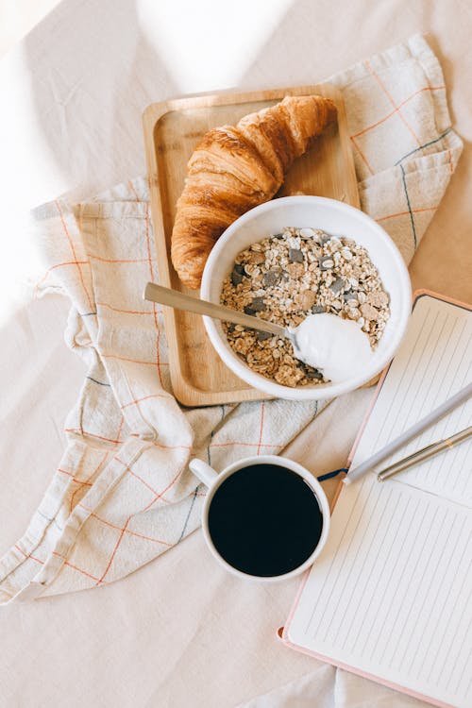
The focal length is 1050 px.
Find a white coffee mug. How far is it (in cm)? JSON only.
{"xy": [240, 465], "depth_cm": 72.2}
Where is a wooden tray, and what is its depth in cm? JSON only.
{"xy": [169, 186], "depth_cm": 76.9}
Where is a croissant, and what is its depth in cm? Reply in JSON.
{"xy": [239, 175], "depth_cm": 71.3}
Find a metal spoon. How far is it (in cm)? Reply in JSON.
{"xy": [211, 311], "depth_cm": 67.4}
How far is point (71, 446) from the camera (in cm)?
75.3
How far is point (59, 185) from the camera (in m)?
0.791
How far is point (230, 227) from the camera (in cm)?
70.8
